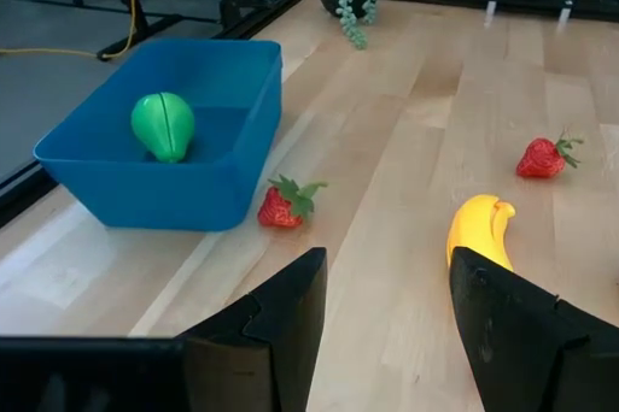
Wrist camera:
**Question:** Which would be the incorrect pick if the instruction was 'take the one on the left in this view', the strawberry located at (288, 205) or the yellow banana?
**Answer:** The yellow banana

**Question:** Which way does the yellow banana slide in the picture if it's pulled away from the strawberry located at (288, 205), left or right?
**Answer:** Right

